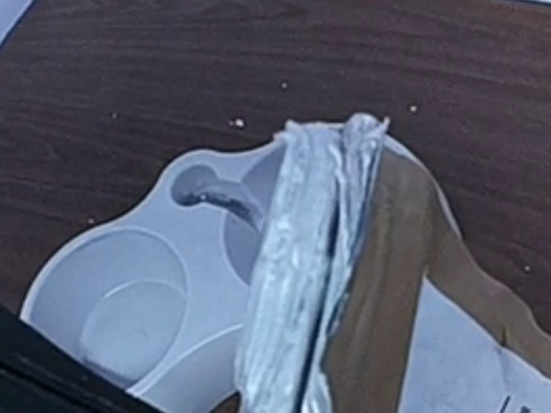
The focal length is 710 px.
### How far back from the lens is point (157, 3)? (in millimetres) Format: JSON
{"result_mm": 692}

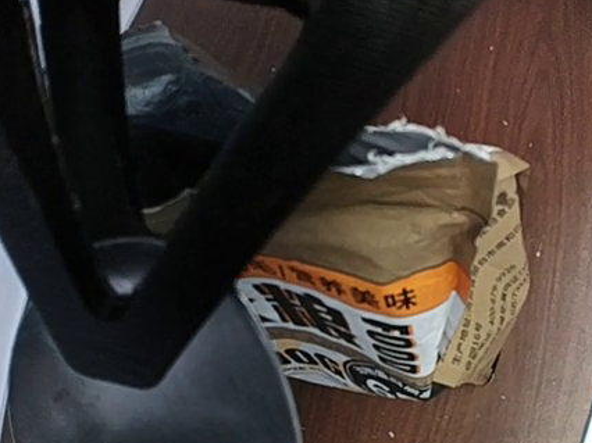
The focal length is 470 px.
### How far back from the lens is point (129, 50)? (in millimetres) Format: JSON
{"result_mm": 161}

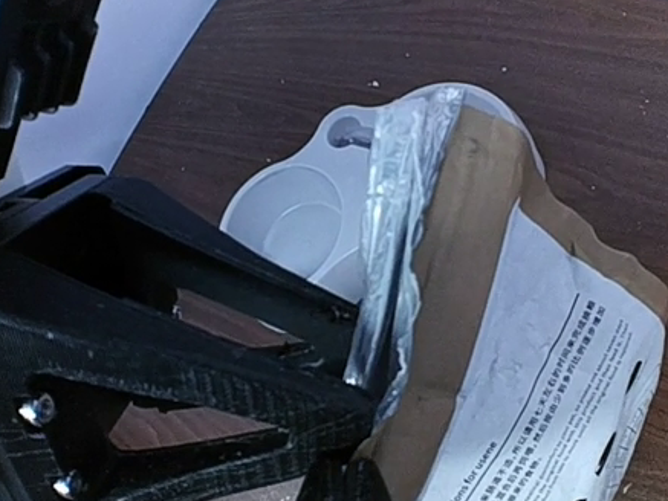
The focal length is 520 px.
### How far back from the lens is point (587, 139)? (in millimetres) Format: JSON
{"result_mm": 404}

